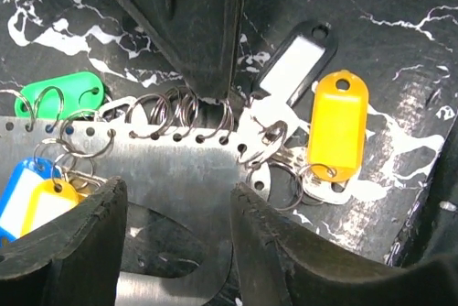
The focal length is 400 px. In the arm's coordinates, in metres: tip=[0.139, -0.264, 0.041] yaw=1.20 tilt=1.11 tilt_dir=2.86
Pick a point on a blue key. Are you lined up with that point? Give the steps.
Blue key: pixel (14, 201)
Going straight down, the gripper lands at: (187, 193)
Offset right in the picture ≈ -0.075 m
Offset up in the picture ≈ -0.003 m
Picture right, in the arm's axes = (cos(yaw), sin(yaw)) = (cos(1.20), sin(1.20)) = (0.362, 0.932)
Picture up, in the arm's axes = (-sin(yaw), cos(yaw)) = (-0.932, 0.362)
Move = offset right · picture right + offset up · picture up = -0.075 · (0.362, 0.932) + (-0.003) · (-0.932, 0.362) = (-0.024, -0.071) m
New position = tip + move = (0.139, -0.264) + (-0.024, -0.071) = (0.115, -0.335) m
Length of the move = √((-0.024)² + (-0.071)²) = 0.075 m
Lined up (within 0.02 m)? 0.075 ≥ 0.02, so no
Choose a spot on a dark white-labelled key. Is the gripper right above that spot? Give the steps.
Dark white-labelled key: pixel (297, 60)
Going straight down, the gripper lands at: (187, 193)
Offset right in the picture ≈ 0.051 m
Offset up in the picture ≈ 0.060 m
Picture right, in the arm's axes = (cos(yaw), sin(yaw)) = (cos(1.20), sin(1.20)) = (0.362, 0.932)
Picture up, in the arm's axes = (-sin(yaw), cos(yaw)) = (-0.932, 0.362)
Move = offset right · picture right + offset up · picture up = 0.051 · (0.362, 0.932) + 0.060 · (-0.932, 0.362) = (-0.037, 0.069) m
New position = tip + move = (0.139, -0.264) + (-0.037, 0.069) = (0.102, -0.195) m
Length of the move = √((-0.037)² + 0.069²) = 0.078 m
Lined up (within 0.02 m)? 0.078 ≥ 0.02, so no
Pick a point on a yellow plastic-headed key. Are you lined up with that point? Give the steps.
Yellow plastic-headed key: pixel (337, 123)
Going straight down, the gripper lands at: (187, 193)
Offset right in the picture ≈ 0.065 m
Offset up in the picture ≈ 0.029 m
Picture right, in the arm's axes = (cos(yaw), sin(yaw)) = (cos(1.20), sin(1.20)) = (0.362, 0.932)
Picture up, in the arm's axes = (-sin(yaw), cos(yaw)) = (-0.932, 0.362)
Move = offset right · picture right + offset up · picture up = 0.065 · (0.362, 0.932) + 0.029 · (-0.932, 0.362) = (-0.003, 0.071) m
New position = tip + move = (0.139, -0.264) + (-0.003, 0.071) = (0.136, -0.193) m
Length of the move = √((-0.003)² + 0.071²) = 0.071 m
Lined up (within 0.02 m)? 0.071 ≥ 0.02, so no
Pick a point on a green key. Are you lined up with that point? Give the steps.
Green key: pixel (68, 92)
Going straight down, the gripper lands at: (187, 193)
Offset right in the picture ≈ -0.059 m
Offset up in the picture ≈ 0.049 m
Picture right, in the arm's axes = (cos(yaw), sin(yaw)) = (cos(1.20), sin(1.20)) = (0.362, 0.932)
Picture up, in the arm's axes = (-sin(yaw), cos(yaw)) = (-0.932, 0.362)
Move = offset right · picture right + offset up · picture up = -0.059 · (0.362, 0.932) + 0.049 · (-0.932, 0.362) = (-0.067, -0.037) m
New position = tip + move = (0.139, -0.264) + (-0.067, -0.037) = (0.072, -0.301) m
Length of the move = √((-0.067)² + (-0.037)²) = 0.077 m
Lined up (within 0.02 m)? 0.077 ≥ 0.02, so no
